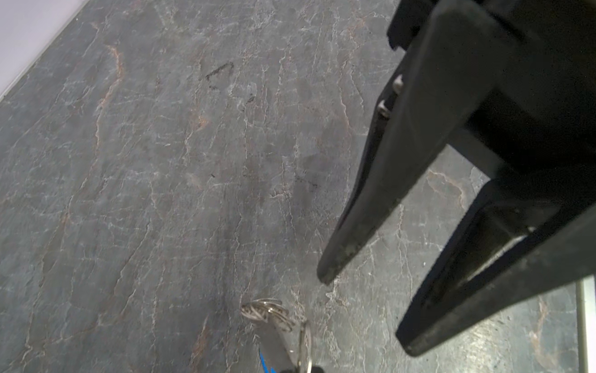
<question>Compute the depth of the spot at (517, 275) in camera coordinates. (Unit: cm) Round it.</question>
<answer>About 8 cm from the camera.</answer>
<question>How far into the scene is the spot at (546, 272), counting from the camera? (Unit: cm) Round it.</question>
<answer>About 8 cm from the camera.</answer>
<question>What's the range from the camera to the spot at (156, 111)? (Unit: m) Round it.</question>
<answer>0.40 m from the camera.</answer>
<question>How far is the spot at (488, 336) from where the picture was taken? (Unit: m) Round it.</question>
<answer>0.24 m or so.</answer>
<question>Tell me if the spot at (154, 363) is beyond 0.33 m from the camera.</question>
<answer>No.</answer>
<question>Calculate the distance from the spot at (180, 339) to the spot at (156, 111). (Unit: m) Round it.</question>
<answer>Somewhere around 0.27 m.</answer>
